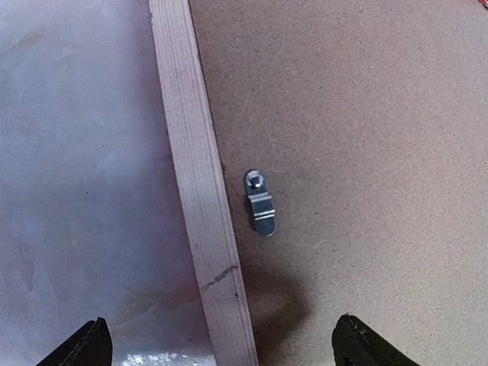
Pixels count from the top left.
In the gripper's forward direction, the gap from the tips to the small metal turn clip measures 4 cm.
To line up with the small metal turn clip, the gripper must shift right.
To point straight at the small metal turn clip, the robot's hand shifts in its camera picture up.
